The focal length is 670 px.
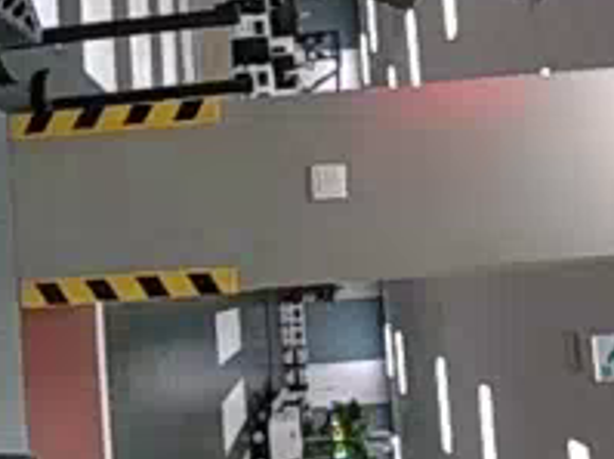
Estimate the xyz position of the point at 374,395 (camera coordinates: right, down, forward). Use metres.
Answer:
(1.078, 2.675, 10.646)

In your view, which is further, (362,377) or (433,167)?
(362,377)

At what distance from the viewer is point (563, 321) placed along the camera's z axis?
4.449 m

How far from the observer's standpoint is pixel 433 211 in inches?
93.90

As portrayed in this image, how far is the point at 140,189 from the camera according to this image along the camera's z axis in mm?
2416

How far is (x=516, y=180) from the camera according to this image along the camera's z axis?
2389 millimetres

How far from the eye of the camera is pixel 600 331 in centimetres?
385.7

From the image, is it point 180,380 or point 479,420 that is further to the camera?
point 479,420

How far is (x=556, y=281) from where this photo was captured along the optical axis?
449.1 centimetres

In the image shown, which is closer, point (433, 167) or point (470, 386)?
point (433, 167)

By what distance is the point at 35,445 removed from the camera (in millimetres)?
2613

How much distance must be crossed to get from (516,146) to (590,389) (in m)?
2.252

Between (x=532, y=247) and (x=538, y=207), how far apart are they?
14.4cm

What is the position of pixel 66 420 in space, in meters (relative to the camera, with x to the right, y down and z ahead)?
(-1.076, 0.856, 2.924)

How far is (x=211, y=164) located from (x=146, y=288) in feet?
1.652

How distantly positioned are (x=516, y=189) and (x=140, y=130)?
1.370 metres

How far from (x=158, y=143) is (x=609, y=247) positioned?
64.73 inches

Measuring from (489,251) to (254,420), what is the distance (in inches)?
299.06

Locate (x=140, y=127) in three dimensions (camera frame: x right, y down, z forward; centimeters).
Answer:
(-61.1, -37.2, 244.2)

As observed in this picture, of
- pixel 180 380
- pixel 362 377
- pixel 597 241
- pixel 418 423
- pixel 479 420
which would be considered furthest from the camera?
pixel 362 377

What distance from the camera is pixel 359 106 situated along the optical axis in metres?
2.432

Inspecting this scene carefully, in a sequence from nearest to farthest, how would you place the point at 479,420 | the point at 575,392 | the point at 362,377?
the point at 575,392
the point at 479,420
the point at 362,377

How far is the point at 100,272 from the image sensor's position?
2.389 m
